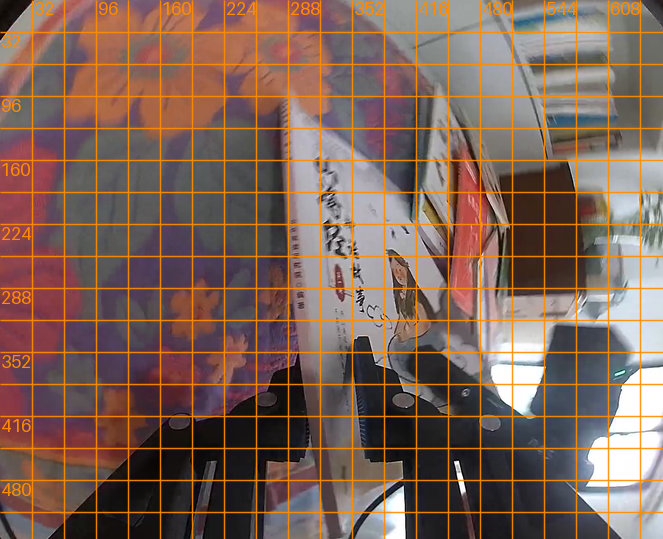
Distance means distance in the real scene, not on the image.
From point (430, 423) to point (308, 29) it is 28.2 centimeters.
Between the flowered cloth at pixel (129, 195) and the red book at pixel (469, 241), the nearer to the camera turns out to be the flowered cloth.
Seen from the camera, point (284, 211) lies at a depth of 16.3 centimeters.
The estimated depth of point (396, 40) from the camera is 32.0 centimeters.
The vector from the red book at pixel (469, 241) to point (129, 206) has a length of 36.7 centimeters.
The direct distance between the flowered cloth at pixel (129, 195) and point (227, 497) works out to 12.1 centimeters.
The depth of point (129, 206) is 10.1 centimeters.
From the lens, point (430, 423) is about 6.6 centimeters away.
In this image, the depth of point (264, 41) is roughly 15.0 centimeters.
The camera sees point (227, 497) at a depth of 4.2 centimeters.
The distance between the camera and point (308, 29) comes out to 18.1 centimeters.
